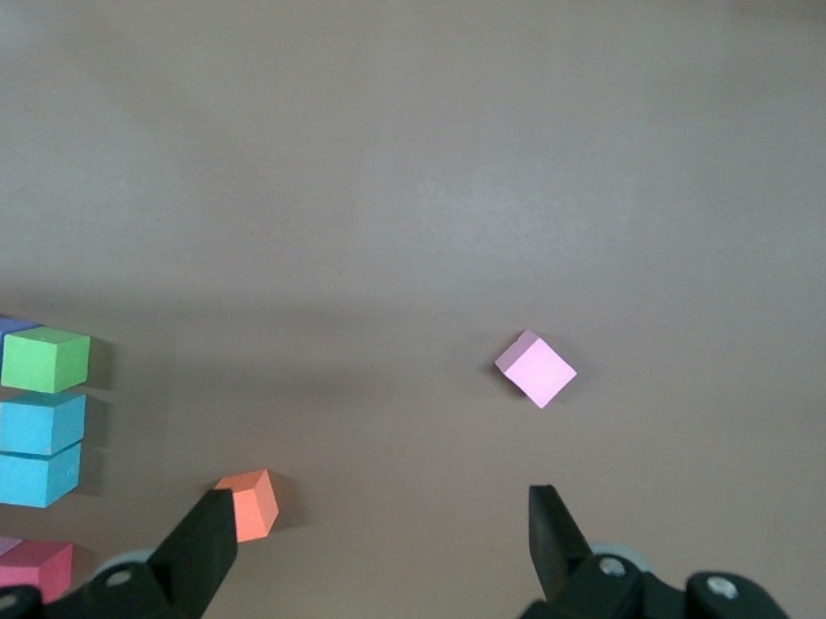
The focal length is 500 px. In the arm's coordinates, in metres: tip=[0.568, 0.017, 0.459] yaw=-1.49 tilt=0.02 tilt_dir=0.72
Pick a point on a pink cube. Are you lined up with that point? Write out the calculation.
Pink cube: pixel (537, 370)
Going straight down, the gripper lands at: (407, 322)
Gap right in the picture ~ 0.148 m
Gap up in the picture ~ -0.050 m
Picture right, in the arm's axes = (cos(yaw), sin(yaw)) = (cos(-1.49), sin(-1.49)) = (0.081, -0.997)
Picture up, in the arm's axes = (-sin(yaw), cos(yaw)) = (0.997, 0.081)
Move = gap right * picture right + gap up * picture up = 0.148 * (0.081, -0.997) + (-0.050) * (0.997, 0.081) = (-0.038, -0.152) m
Target = tip + move = (0.568, 0.017) + (-0.038, -0.152) = (0.530, -0.135) m
Distance to move = sqrt((-0.038)**2 + (-0.152)**2) = 0.157 m
Lined up (within 0.02 m)? 0.157 >= 0.02, so no
